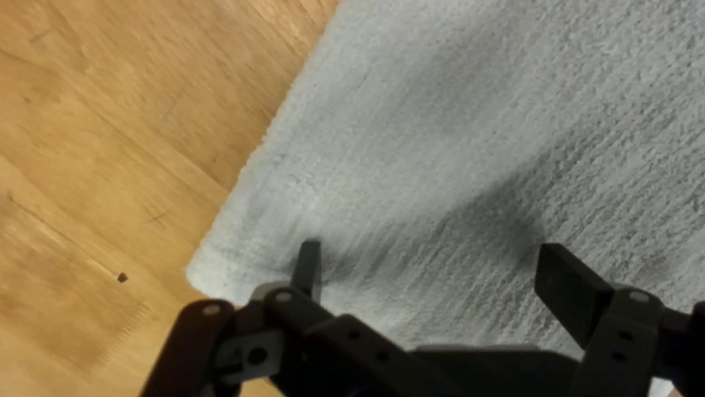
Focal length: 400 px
**Estimate the camera's range to pixel column 310, row 235.**
0.172 meters from the camera.

**So which is further, pixel column 182, row 164 or pixel column 514, row 125?**
That would be pixel column 182, row 164.

**Could you estimate how far pixel column 115, row 135 is from the camera?**
Depth: 0.176 meters.

**What's the camera's distance to pixel column 688, row 53?**
The camera is 0.136 meters from pixel column 688, row 53.

**distance from camera to pixel column 679, row 184?**
It's about 0.154 meters away.

**For this image, determine the depth of pixel column 526, row 47.**
About 0.142 meters.

